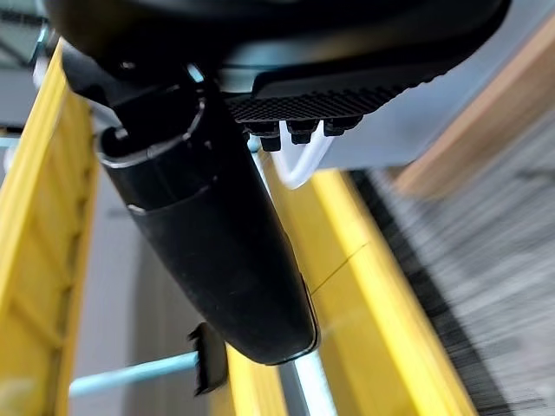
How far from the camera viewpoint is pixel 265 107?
0.070 meters

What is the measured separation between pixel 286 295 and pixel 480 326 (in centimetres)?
80.3

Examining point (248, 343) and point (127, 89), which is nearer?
point (127, 89)

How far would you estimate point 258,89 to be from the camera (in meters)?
0.056

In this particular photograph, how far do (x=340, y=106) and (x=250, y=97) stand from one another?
0.023 metres

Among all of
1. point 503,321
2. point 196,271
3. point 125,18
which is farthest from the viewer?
point 503,321

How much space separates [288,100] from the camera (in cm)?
6.5

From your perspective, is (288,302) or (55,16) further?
(288,302)

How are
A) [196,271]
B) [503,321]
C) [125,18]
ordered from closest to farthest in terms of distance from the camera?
1. [125,18]
2. [196,271]
3. [503,321]

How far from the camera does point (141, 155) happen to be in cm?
4.6

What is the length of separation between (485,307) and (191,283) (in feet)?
2.658

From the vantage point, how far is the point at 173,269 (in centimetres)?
6.1

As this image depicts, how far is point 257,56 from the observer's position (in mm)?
46

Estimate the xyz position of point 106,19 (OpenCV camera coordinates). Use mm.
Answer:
(-25, -28, 38)

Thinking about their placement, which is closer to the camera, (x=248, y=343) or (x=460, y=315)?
(x=248, y=343)

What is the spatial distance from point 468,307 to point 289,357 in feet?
2.579

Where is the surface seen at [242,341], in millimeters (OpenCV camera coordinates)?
(-10, 39, 82)

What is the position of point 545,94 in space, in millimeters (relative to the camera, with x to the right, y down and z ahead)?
(486, -217, 461)

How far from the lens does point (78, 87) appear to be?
0.146ft

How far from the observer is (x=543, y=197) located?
0.541 m

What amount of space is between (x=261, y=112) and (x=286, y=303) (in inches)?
2.15

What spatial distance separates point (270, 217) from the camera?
0.213ft
